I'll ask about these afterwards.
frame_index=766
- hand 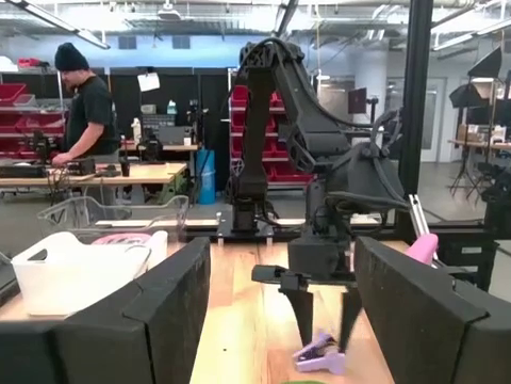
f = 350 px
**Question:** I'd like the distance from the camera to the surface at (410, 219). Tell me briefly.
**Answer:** Around 0.78 metres.

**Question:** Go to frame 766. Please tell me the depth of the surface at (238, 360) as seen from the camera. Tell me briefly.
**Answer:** Estimated at 0.39 metres.

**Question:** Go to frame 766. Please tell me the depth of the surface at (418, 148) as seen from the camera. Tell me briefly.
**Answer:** 0.76 metres or so.

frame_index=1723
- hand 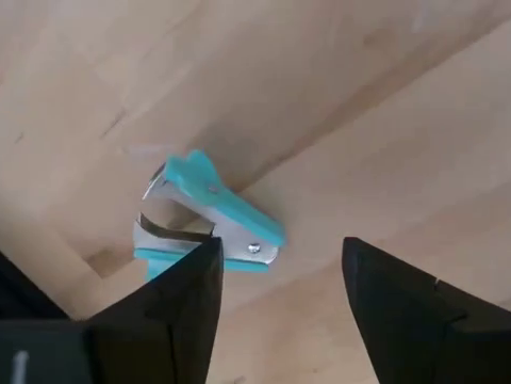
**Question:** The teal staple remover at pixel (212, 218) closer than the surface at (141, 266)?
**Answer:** Yes

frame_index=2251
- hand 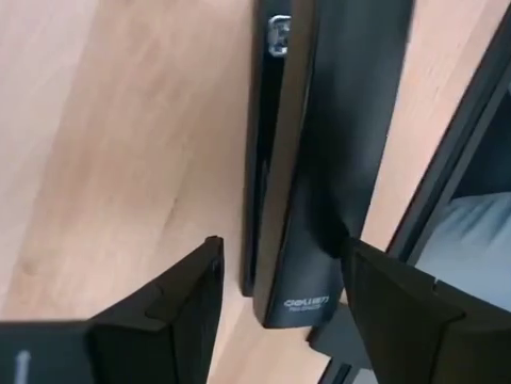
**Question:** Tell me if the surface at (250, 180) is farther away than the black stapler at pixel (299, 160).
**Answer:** Yes

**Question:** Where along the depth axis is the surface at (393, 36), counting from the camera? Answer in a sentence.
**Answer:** It's roughly 0.09 metres from the lens.

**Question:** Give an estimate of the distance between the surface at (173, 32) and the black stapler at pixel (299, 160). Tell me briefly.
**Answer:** Best guess: 0.07 metres.

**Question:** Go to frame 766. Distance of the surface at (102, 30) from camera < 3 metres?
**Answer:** No

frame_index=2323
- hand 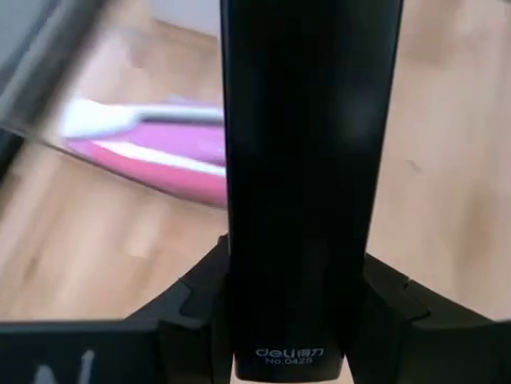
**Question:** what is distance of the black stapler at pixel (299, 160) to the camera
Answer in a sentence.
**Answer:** That's 0.07 metres.

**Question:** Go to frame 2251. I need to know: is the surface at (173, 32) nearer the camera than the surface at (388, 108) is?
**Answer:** No

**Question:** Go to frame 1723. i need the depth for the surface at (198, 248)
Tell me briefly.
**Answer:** 0.10 metres from the camera.

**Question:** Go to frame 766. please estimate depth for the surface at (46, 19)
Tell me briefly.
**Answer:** 4.49 metres from the camera.

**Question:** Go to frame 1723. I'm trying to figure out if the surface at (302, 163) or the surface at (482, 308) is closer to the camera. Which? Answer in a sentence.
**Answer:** The closer one is the surface at (482, 308).

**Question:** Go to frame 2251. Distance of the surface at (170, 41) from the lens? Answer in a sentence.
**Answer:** The surface at (170, 41) sits about 0.12 metres away.

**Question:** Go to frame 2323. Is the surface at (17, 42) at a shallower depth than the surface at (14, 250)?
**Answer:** No

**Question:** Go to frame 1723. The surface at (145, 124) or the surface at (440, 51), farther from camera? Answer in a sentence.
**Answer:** The more distant is the surface at (145, 124).

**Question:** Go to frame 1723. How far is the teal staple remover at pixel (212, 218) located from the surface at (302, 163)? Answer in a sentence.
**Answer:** They're about 0.04 metres apart.

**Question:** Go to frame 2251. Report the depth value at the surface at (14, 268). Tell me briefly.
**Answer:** Maybe 0.13 metres.

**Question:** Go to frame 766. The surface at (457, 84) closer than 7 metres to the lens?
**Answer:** Yes

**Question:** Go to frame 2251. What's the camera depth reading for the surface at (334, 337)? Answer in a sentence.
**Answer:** The surface at (334, 337) sits about 0.17 metres away.

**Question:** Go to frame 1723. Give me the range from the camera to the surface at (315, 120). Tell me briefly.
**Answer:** Depth: 0.12 metres.

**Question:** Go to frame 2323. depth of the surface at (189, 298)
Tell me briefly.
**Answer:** Estimated at 0.07 metres.

